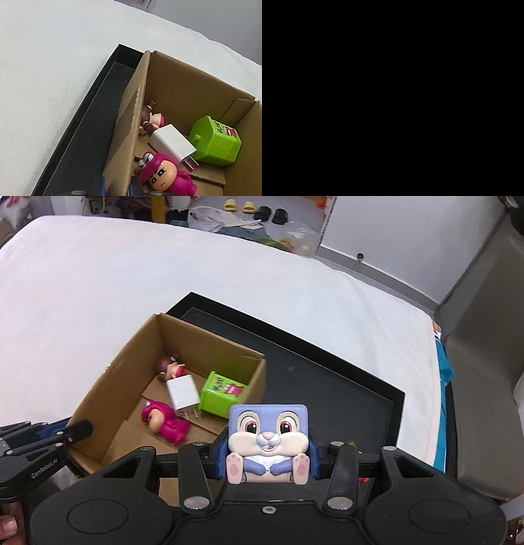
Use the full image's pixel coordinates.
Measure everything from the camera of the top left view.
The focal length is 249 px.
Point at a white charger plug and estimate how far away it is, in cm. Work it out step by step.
Pixel: (174, 146)
Endpoints: (155, 130), (195, 167)
Apparent size = √((195 - 155)² + (167 - 130)²) = 54 px
True size ≈ 6.6 cm
Depth = focal length × true size / apparent size = 249 × 6.6 / 54 = 30.4 cm
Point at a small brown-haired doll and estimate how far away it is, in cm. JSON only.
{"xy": [152, 118], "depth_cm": 30.2}
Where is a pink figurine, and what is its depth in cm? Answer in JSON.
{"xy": [166, 176], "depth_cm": 24.2}
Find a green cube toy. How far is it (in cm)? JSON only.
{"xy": [215, 141], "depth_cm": 27.8}
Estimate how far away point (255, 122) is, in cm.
27.3
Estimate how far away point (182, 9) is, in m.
1.510
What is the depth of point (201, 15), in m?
1.508
